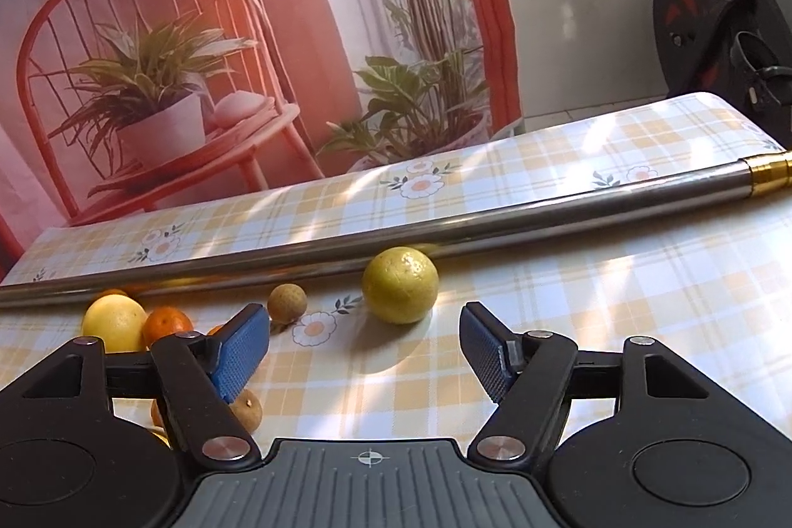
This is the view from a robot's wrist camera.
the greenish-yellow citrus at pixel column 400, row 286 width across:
4.7 centimetres.
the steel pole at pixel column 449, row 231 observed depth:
30.6 centimetres.
